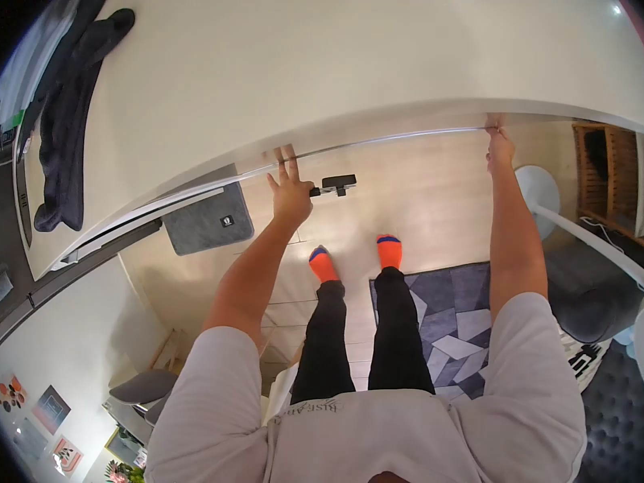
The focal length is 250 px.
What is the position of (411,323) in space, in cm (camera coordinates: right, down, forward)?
(25.9, 24.0, 66.1)

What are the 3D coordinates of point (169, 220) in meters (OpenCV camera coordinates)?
(-0.823, -0.118, 1.149)

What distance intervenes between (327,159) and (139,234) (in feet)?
3.055

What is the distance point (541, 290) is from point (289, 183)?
47.6 centimetres

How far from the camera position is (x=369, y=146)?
0.875 meters

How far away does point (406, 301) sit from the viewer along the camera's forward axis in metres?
0.769

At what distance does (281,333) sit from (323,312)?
19.22 inches

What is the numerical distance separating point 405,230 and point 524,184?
1.833ft

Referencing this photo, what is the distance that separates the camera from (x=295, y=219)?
0.462 meters

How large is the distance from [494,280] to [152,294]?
5.617 feet

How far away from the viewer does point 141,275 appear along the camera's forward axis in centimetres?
128.6

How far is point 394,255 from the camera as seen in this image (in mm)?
997

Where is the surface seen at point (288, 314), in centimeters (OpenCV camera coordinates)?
(-18.0, 38.4, 126.6)

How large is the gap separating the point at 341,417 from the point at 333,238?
84.0 centimetres

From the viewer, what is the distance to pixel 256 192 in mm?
1070

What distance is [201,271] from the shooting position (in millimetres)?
1221

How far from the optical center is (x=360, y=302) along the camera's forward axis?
107.5 centimetres

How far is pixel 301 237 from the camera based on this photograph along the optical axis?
1.058 metres

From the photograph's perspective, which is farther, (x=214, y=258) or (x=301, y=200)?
(x=214, y=258)
